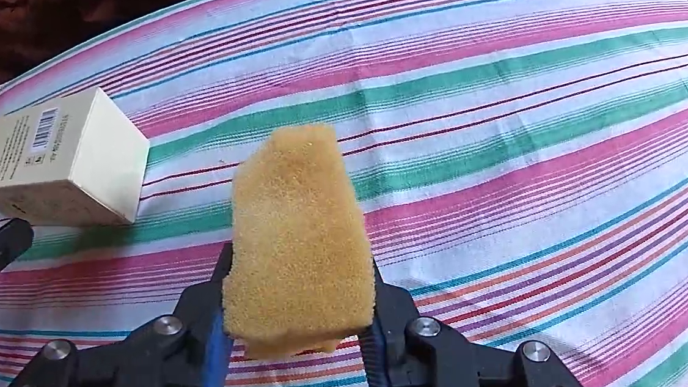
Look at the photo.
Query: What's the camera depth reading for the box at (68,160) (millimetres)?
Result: It's about 143 mm away.
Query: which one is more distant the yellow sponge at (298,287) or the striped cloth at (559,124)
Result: The striped cloth, I'd say.
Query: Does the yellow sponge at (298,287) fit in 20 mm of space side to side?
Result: nope
